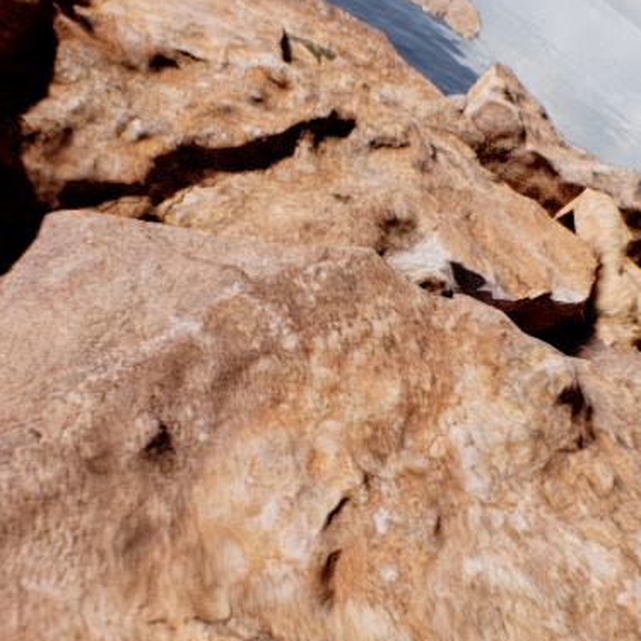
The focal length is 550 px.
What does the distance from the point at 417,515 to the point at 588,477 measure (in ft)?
34.3

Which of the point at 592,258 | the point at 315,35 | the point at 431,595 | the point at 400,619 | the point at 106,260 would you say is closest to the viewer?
the point at 400,619

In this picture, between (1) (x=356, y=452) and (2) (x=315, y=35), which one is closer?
(1) (x=356, y=452)

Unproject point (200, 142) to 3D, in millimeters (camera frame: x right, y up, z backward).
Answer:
(-5978, 9194, -29626)

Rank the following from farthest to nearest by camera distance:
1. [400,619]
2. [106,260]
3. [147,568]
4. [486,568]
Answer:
[106,260] → [486,568] → [400,619] → [147,568]

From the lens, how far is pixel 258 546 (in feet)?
52.6

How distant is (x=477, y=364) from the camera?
2569 cm

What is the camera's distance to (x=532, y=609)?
58.4 ft

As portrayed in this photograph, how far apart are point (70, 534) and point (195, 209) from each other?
18.2 meters

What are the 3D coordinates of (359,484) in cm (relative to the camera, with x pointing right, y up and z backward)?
(148, -577, -1899)

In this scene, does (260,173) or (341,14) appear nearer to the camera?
(260,173)

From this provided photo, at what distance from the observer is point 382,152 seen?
3789 centimetres

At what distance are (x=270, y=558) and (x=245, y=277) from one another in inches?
407

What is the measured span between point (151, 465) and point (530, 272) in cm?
2944

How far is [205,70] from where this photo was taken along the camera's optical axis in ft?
114

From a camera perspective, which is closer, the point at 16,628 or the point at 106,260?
the point at 16,628

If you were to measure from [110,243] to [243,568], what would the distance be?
14226mm

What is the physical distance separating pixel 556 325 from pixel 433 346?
3156 centimetres

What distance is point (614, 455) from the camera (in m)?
26.9

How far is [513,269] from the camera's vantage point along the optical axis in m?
36.9

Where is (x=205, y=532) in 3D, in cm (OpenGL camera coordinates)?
(-310, -595, -1560)

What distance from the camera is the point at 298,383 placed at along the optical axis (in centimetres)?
1979

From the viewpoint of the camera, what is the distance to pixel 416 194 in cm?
3274
